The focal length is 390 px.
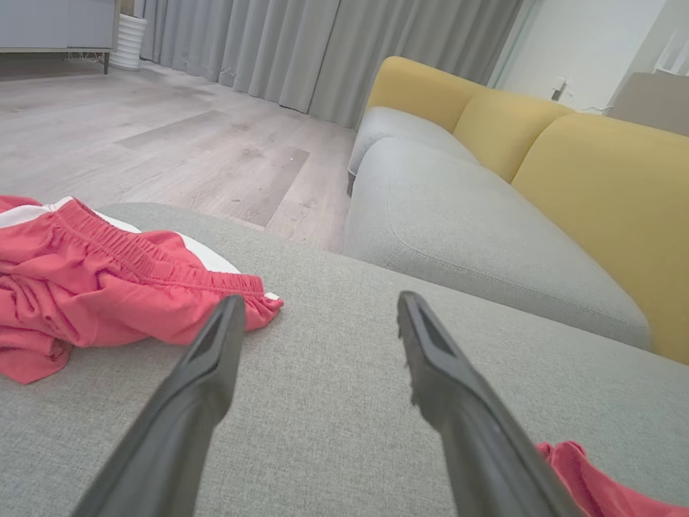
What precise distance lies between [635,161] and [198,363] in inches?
49.91

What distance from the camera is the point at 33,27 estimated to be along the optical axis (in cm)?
181.8

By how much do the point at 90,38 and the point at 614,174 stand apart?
2.784 metres

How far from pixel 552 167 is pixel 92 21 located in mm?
2607

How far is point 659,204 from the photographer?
908 millimetres

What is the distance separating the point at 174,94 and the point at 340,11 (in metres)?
1.622

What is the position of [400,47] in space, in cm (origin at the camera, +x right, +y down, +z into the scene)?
(48.1, -181.7, 345.9)

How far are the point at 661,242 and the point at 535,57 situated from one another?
2291 millimetres

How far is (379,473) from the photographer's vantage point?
23.2 cm

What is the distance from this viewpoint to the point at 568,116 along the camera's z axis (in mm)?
1527

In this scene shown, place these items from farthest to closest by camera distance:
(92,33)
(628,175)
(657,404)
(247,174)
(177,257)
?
(92,33), (247,174), (628,175), (657,404), (177,257)

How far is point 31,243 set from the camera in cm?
23.5

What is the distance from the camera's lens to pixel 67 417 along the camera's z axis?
20.2 cm

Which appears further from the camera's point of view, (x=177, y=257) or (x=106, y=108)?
(x=106, y=108)

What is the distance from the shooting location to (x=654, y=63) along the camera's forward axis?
167.2 centimetres

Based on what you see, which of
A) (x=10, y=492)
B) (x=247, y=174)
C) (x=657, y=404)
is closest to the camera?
(x=10, y=492)

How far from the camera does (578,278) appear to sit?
773 millimetres

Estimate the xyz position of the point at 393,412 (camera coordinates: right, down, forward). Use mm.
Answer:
(34, 108, 275)

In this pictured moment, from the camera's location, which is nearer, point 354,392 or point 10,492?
point 10,492

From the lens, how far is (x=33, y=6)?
1.773 metres

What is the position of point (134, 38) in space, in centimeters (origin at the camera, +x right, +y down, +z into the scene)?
(-153.0, -161.4, 277.7)

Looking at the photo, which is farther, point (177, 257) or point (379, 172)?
point (379, 172)

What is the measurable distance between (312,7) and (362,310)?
3665mm
